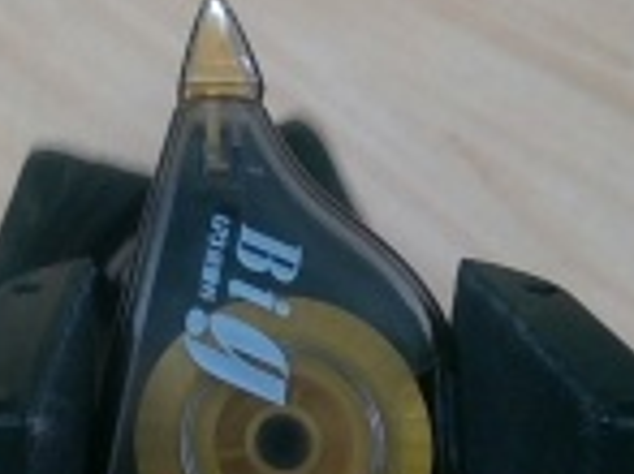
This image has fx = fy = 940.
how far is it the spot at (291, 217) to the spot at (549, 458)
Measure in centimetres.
Approximately 3.4 cm.

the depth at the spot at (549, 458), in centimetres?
8.1 cm or so.

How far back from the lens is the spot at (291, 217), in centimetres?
About 9.7 cm from the camera.

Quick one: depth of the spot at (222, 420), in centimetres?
I'd say 8.9 cm.

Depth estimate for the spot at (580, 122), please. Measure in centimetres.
The camera is 28.5 cm from the spot at (580, 122).

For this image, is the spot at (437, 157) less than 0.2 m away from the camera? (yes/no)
No.

